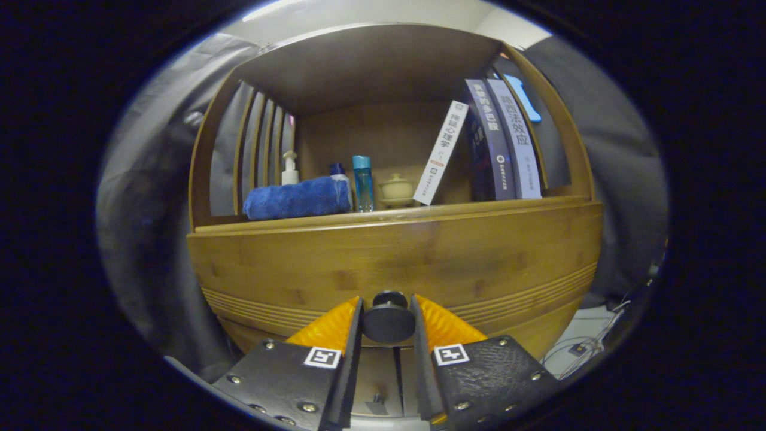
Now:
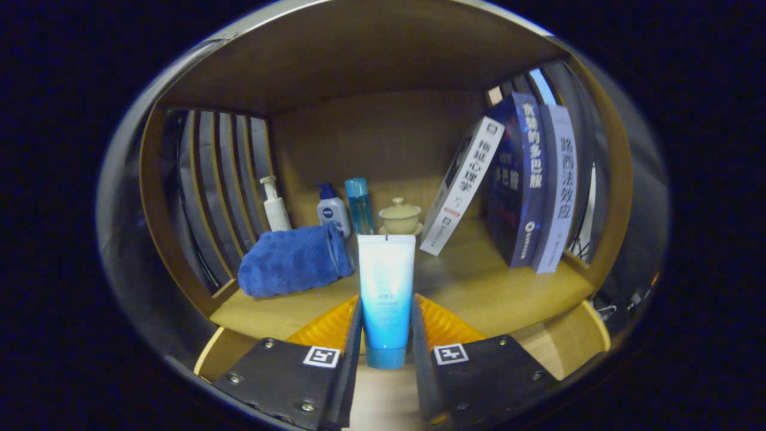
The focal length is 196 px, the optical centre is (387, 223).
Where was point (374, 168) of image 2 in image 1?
[377, 157]
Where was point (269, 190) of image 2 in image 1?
[289, 163]
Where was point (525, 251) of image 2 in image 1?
[504, 181]
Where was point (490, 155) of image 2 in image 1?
[460, 122]
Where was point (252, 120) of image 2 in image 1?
[285, 114]
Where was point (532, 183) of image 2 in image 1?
[491, 127]
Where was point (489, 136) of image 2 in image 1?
[458, 111]
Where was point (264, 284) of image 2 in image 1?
[269, 201]
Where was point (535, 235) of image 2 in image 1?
[509, 167]
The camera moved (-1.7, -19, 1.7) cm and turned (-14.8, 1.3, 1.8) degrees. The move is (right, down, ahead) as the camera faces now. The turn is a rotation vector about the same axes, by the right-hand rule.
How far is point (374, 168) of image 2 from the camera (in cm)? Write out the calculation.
Match in image 1: (377, 157)
Lens distortion: too large to triangulate
Depth by eye ~ 42.6 cm
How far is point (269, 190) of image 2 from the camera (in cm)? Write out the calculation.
Match in image 1: (289, 163)
Lens distortion: too large to triangulate
Depth by eye ~ 35.6 cm
